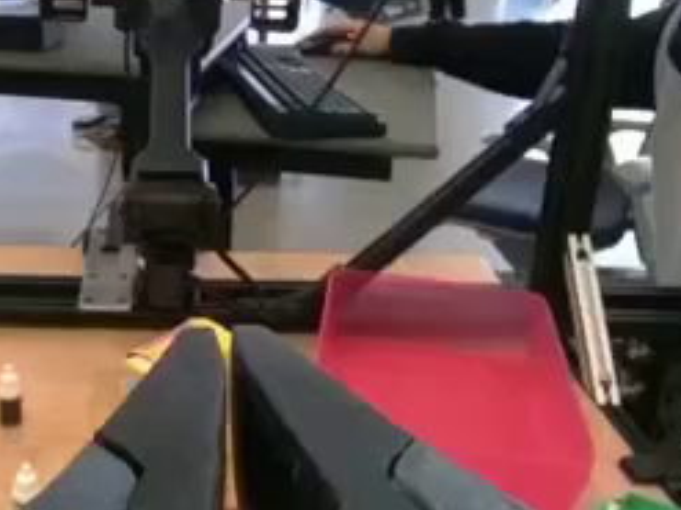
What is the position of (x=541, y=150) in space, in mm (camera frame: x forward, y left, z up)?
(811, -164, 90)

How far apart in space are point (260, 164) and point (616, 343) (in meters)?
0.50

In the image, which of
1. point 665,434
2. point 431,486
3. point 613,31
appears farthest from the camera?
point 665,434

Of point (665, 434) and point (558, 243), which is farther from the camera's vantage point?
point (665, 434)

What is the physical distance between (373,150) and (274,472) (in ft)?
3.58

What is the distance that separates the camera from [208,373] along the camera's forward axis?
0.298 ft

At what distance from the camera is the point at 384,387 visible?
77.5 cm

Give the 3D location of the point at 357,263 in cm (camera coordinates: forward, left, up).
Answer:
(83.6, -1.0, -0.7)

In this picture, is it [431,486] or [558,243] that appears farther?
[558,243]

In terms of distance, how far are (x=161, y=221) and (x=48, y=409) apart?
0.20 meters

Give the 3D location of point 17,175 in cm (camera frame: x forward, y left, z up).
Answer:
(332.7, 126.0, 31.0)

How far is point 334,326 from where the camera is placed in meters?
0.81

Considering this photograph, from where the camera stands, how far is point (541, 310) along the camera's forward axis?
2.675ft

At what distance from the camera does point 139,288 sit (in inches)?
33.32

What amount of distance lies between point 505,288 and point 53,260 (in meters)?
0.45

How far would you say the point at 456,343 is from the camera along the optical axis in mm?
851

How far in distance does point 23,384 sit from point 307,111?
57.3 centimetres

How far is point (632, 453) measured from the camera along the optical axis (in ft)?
2.41

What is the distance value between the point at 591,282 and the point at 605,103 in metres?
0.15

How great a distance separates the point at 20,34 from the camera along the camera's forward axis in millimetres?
1217

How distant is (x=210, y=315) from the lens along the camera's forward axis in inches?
33.06

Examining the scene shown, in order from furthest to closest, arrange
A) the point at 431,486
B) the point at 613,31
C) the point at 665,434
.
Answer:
1. the point at 665,434
2. the point at 613,31
3. the point at 431,486
